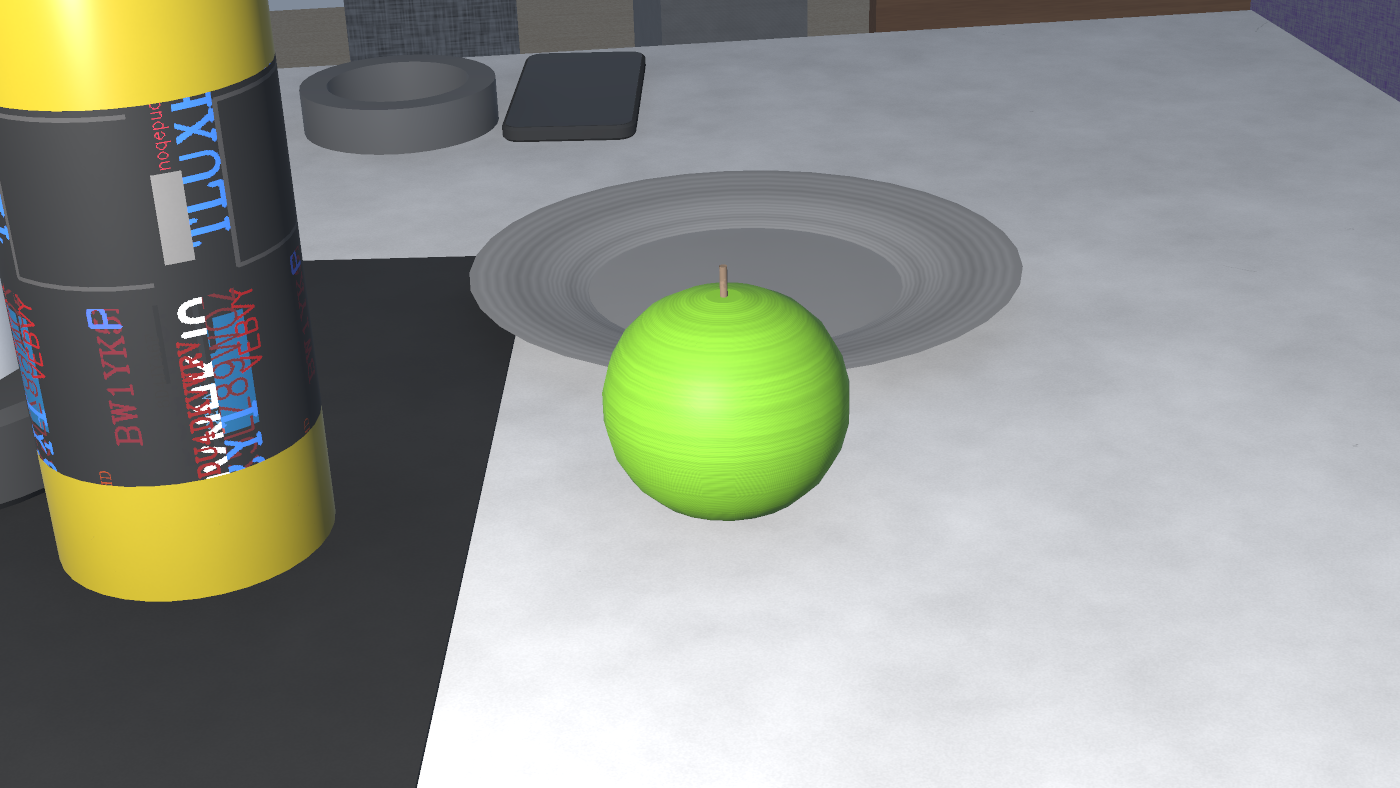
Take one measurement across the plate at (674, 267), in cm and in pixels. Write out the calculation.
Real span ≈ 22.6 cm
Endpoints: (472, 266), (1021, 271)
Span in pixels = √((1021 − 472)² + (271 − 266)²) = 549 px
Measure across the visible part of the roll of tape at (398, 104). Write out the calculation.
Real span ≈ 10.2 cm
Endpoints: (302, 112), (496, 96)
Span in pixels = √((496 − 302)² + (112 − 96)²) = 195 px
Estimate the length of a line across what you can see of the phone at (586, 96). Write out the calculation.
Real span ≈ 7.0 cm
Endpoints: (512, 98), (640, 95)
Span in pixels = √((640 − 512)² + (98 − 95)²) = 128 px
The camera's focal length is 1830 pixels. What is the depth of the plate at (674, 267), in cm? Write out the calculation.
Distance = focal length × real span ÷ span in pixels = 1830 × 22.6 ÷ 549 = 75.3 cm
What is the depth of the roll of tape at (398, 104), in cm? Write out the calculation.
Distance = focal length × real span ÷ span in pixels = 1830 × 10.2 ÷ 195 = 95.7 cm
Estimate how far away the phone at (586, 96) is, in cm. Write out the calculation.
Distance = focal length × real span ÷ span in pixels = 1830 × 7.0 ÷ 128 = 100.1 cm
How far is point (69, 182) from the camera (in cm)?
50.1
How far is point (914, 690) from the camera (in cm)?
51.0
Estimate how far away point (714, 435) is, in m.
0.555
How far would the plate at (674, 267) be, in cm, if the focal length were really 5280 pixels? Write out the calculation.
Distance = focal length × real span ÷ span in pixels = 5280 × 22.6 ÷ 549 = 217.4 cm
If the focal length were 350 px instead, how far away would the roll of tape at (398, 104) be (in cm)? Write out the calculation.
Distance = focal length × real span ÷ span in pixels = 350 × 10.2 ÷ 195 = 18.3 cm
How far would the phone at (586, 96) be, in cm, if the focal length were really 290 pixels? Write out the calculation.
Distance = focal length × real span ÷ span in pixels = 290 × 7.0 ÷ 128 = 15.9 cm
